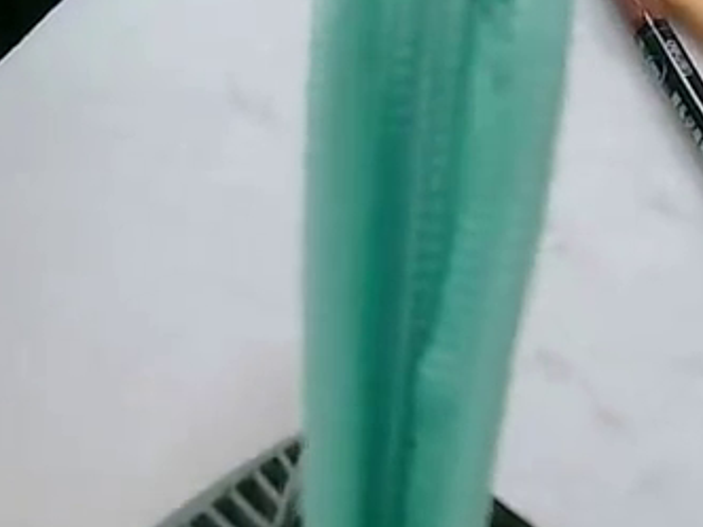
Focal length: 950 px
Does point (553,394) sit beyond the 20cm mark from the camera?
(a) Yes (b) No
Answer: a
what is distance of point (460,352) to the camera
(a) 29.6cm (b) 16.4cm (c) 5.0cm (d) 9.1cm
Answer: d
Ranking point (178,312) and point (371,305) by distance from the camera, which comes out farther?
(a) point (371,305) (b) point (178,312)
Answer: b
Say the depth of point (233,274).
(a) 28.9cm (b) 14.2cm (c) 41.2cm (d) 20.3cm
Answer: a
the camera and point (591,66) more than 22cm apart?
(a) Yes (b) No
Answer: a
Distance from camera to point (240,439): does it exceed 50cm?
(a) No (b) Yes
Answer: a
Give me the direct distance from point (240,439) to point (460,352).
(a) 18.2cm (b) 2.3cm (c) 4.6cm (d) 9.2cm
Answer: a
